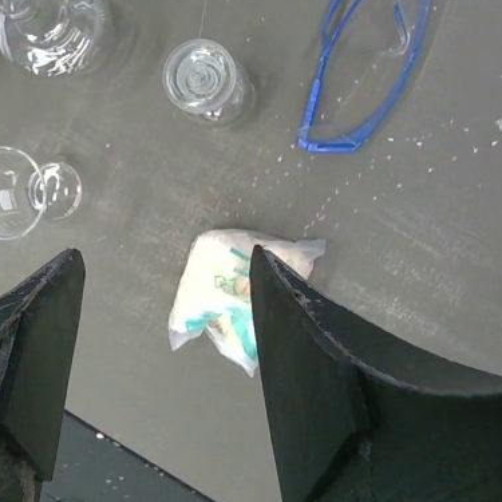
Which way does the blue-rimmed goggles at [367, 39] slide in the picture if it's pulled toward the white-and-teal packet at [240, 292], right or left?
Left
If a finger tracing straight across the picture must touch the blue-rimmed goggles at [367, 39] before the white-and-teal packet at [240, 292], does it start from the right or left?
Right
